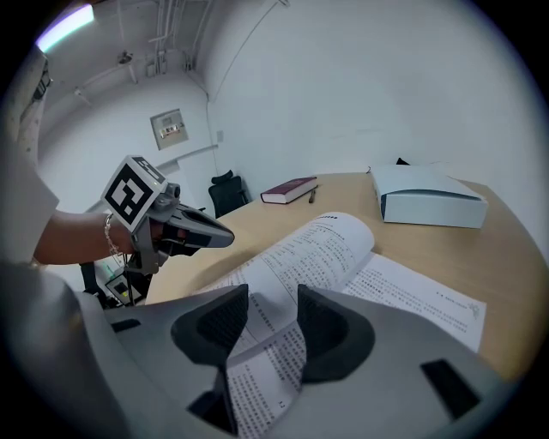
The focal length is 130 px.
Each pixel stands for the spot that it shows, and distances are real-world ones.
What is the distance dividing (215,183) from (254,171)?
2.297 feet

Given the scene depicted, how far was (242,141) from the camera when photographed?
1342 mm

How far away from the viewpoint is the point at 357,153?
0.580 meters

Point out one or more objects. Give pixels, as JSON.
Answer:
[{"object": "lifted page", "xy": [295, 249]}]

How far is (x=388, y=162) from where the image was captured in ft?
1.564

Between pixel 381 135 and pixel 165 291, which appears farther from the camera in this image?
pixel 381 135

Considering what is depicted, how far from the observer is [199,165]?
168.8 cm

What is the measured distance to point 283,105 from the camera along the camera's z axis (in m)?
0.736

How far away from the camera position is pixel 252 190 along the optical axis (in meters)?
1.736

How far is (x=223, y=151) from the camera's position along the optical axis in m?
1.797

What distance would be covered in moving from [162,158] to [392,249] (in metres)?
2.280

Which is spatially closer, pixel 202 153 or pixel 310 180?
pixel 310 180

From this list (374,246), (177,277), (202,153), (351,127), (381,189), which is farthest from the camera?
(202,153)

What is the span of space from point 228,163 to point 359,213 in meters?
2.084

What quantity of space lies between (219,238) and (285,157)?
3.276 ft

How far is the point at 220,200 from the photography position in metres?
1.719

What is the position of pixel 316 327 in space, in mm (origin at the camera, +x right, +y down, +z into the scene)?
(26, 64, 63)

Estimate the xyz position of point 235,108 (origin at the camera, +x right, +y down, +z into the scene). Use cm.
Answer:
(-41.5, -122.3, 111.4)
